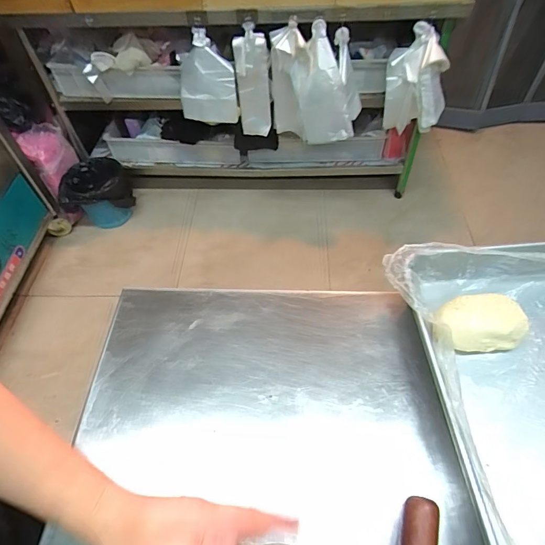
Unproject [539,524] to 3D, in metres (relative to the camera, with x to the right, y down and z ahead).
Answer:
(0.231, 0.217, 0.334)

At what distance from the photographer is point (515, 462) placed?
359mm

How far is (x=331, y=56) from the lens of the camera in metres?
1.202

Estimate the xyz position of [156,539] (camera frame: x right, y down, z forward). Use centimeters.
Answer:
(-8.1, 18.7, 27.1)

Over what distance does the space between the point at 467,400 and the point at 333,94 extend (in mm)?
1128

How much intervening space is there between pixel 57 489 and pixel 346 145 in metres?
1.572

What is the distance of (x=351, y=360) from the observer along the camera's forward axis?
419mm

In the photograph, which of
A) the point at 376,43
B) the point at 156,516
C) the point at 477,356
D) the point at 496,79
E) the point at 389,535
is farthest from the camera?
the point at 496,79

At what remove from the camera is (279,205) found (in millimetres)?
1836

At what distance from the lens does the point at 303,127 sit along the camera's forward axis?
1.370m

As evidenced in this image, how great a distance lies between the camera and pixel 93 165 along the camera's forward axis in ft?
5.551

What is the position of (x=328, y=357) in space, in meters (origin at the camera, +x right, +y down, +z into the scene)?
(0.062, 0.093, 0.424)

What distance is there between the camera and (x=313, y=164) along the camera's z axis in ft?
5.554

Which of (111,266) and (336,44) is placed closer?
(336,44)

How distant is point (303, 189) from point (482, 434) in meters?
1.578

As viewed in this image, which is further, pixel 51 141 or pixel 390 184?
pixel 390 184

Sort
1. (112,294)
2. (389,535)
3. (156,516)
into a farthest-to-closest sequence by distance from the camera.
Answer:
(112,294)
(389,535)
(156,516)

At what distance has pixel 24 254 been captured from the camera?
146.9cm

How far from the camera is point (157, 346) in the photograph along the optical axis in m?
0.439

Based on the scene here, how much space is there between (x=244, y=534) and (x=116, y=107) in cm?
157.1

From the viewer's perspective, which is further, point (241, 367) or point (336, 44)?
point (336, 44)

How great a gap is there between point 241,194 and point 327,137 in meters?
0.624

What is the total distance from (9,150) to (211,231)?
2.603ft
